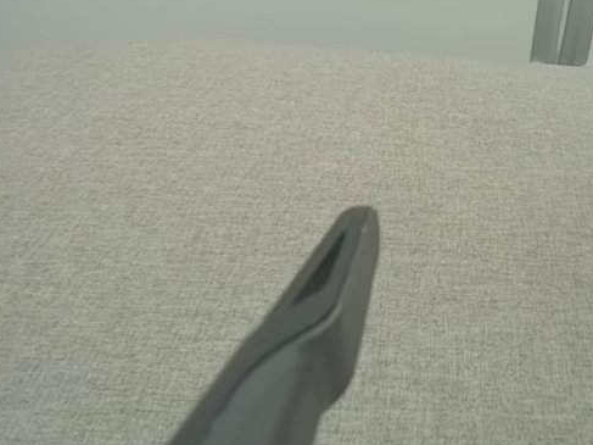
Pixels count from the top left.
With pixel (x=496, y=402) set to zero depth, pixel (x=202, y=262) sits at 72 millimetres.
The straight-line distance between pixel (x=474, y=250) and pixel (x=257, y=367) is 195 millimetres.
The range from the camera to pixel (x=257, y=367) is 76 millimetres.
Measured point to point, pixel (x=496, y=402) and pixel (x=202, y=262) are 135 millimetres apart.
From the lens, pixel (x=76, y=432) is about 221 millimetres away.
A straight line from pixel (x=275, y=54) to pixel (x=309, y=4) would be 328 millimetres long.
